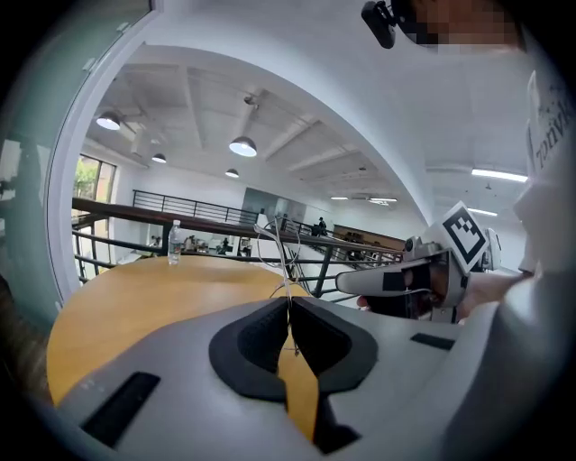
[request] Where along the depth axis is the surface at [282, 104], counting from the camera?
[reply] approx. 2287 mm
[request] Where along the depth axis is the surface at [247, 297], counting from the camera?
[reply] approx. 523 mm
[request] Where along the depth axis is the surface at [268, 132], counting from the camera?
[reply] approx. 3650 mm
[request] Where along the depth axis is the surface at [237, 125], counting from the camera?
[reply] approx. 3348 mm
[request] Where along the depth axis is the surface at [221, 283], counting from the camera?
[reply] approx. 560 mm
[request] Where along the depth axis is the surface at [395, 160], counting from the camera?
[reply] approx. 1621 mm
